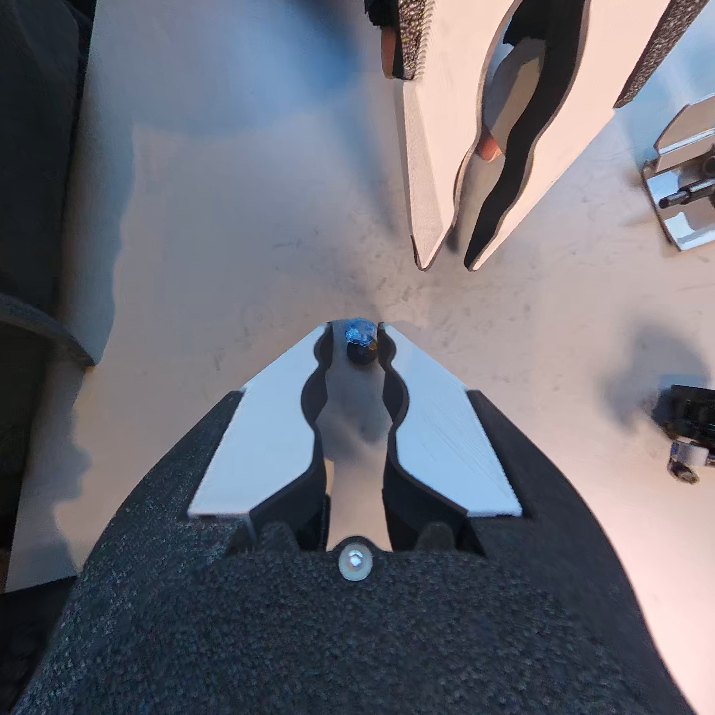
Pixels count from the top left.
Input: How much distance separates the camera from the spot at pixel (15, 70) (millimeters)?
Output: Approx. 133 millimeters.
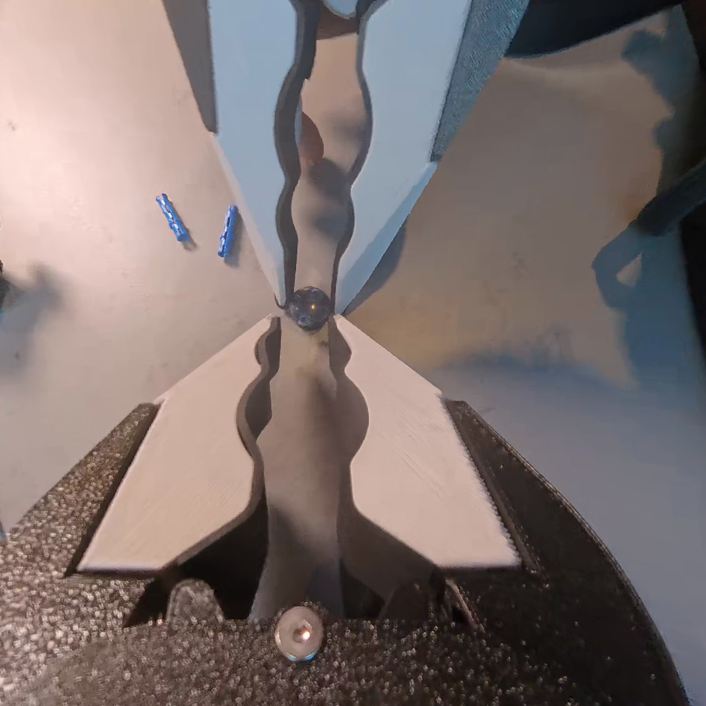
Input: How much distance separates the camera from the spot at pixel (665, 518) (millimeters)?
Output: Approx. 160 millimeters.
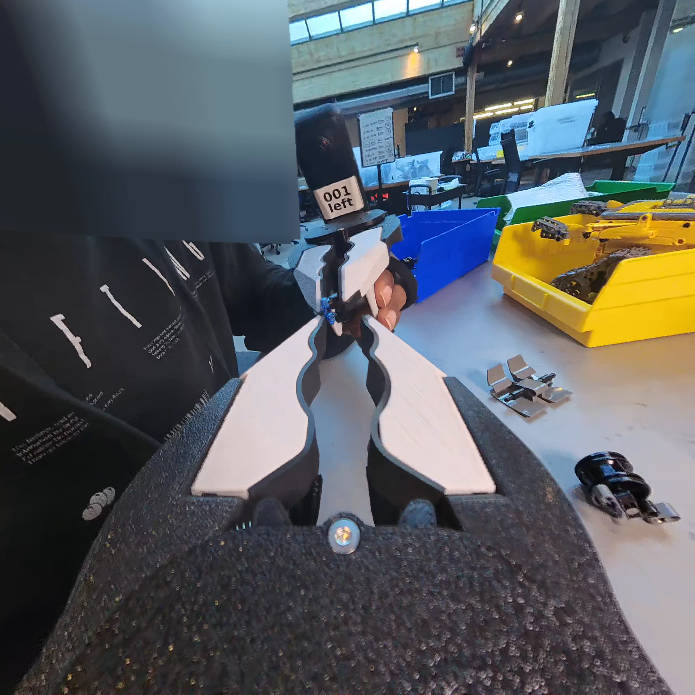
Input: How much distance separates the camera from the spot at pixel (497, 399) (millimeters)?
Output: Approx. 280 millimeters.
